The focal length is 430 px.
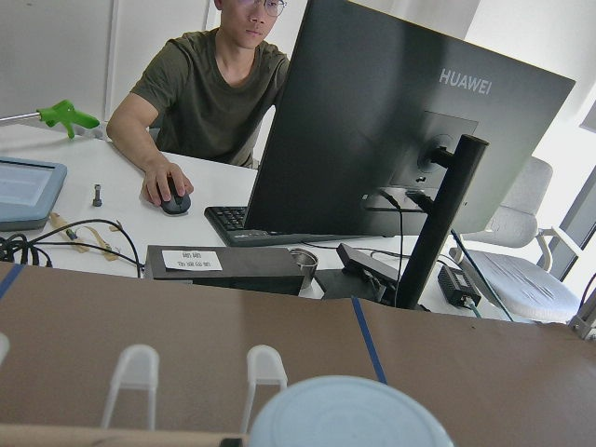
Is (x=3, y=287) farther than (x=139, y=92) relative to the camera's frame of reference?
No

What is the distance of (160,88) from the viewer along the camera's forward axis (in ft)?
3.86

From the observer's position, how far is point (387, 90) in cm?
56.4

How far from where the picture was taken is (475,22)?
1.64m

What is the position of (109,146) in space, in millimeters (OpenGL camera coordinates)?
(-468, 186, -1064)

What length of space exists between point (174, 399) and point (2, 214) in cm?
47.9

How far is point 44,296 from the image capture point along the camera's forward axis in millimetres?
440

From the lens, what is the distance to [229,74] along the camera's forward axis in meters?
1.29

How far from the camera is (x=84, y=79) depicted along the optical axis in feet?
6.95

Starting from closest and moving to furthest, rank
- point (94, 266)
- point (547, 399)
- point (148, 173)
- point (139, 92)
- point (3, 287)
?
point (3, 287)
point (547, 399)
point (94, 266)
point (148, 173)
point (139, 92)

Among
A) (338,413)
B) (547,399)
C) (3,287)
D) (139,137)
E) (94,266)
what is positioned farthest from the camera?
(139,137)

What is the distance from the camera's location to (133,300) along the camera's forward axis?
0.47m

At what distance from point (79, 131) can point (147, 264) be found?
2.218 ft

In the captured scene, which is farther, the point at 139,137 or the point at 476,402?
the point at 139,137

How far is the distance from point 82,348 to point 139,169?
2.193ft

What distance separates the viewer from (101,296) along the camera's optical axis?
46.2 cm

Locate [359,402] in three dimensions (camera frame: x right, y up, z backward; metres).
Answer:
(0.028, -0.083, -0.197)

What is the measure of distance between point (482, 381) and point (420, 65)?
401 mm

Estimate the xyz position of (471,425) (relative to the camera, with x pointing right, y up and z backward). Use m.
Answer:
(0.178, -0.209, -0.443)

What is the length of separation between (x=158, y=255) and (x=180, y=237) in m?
0.18

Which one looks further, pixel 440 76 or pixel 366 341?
pixel 440 76

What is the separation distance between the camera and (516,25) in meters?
1.68

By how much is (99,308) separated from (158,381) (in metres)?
0.11
